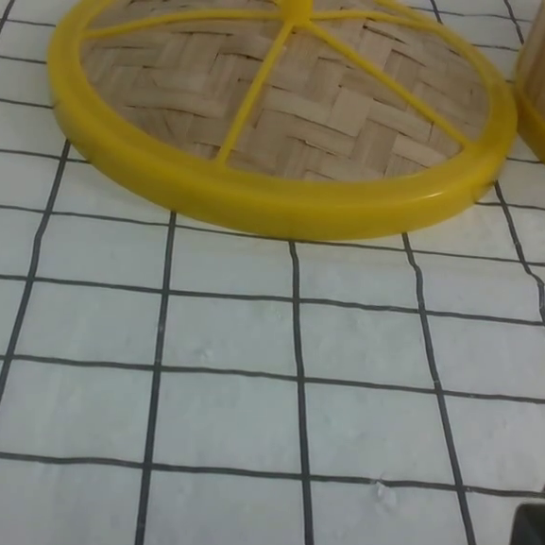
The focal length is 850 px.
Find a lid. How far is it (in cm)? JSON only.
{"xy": [283, 103], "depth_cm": 35.8}
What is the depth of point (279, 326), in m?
0.301
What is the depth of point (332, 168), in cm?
34.3
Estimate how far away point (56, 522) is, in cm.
23.4
